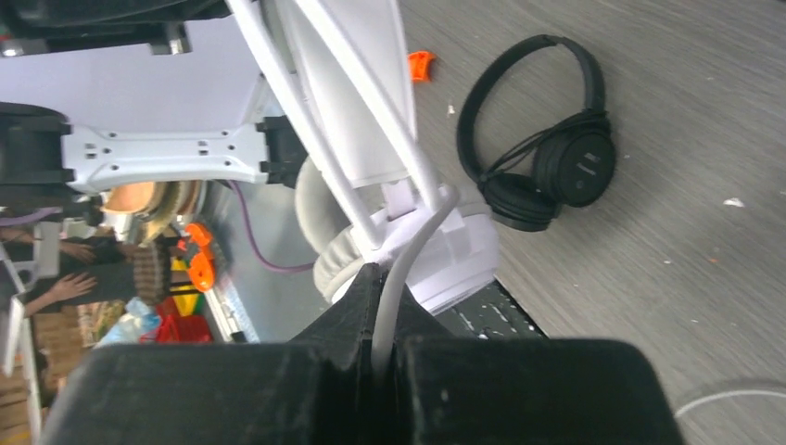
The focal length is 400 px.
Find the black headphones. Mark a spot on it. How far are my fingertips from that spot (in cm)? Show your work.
Where the fingertips would meet: pixel (380, 276), depth ≈ 14.9 cm
Black headphones: pixel (574, 161), depth ≈ 33.0 cm
Ahead = object depth - fingertip depth = 33.0 - 14.9 = 18.1 cm
Right of the fingertips ≈ 15.7 cm
Down from the fingertips ≈ -7.2 cm
Straight-line distance = √(ahead² + right² + down²) = √(18.1² + 15.7² + (-7.2)²) = 25.0 cm
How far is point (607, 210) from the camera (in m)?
0.361
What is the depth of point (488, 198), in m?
0.371
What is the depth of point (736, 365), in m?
0.303
